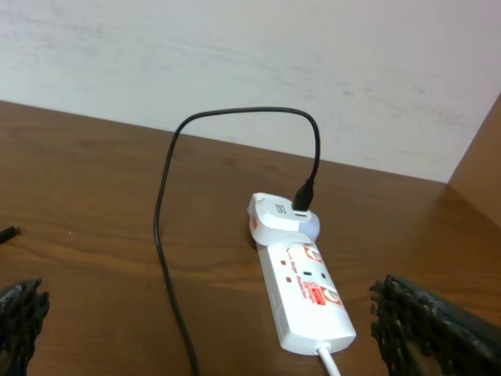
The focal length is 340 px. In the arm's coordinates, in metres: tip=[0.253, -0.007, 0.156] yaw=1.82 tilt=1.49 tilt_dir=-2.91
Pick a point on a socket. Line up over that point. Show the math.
Socket: pixel (304, 281)
Where the gripper would land: below the picture
Offset right in the picture ~ 0.123 m
Offset up in the picture ~ 0.172 m
Picture right, in the arm's axes = (cos(yaw), sin(yaw)) = (cos(1.82), sin(1.82)) = (-0.247, 0.969)
Picture up, in the arm's axes = (-sin(yaw), cos(yaw)) = (-0.969, -0.247)
Move = offset right * picture right + offset up * picture up = 0.123 * (-0.247, 0.969) + 0.172 * (-0.969, -0.247) = (-0.197, 0.077) m
Goal = tip + move = (0.253, -0.007) + (-0.197, 0.077) = (0.056, 0.070) m
Distance to move = sqrt((-0.197)**2 + 0.077**2) = 0.212 m
Lined up before moving (within 0.02 m)? 0.212 >= 0.02, so no
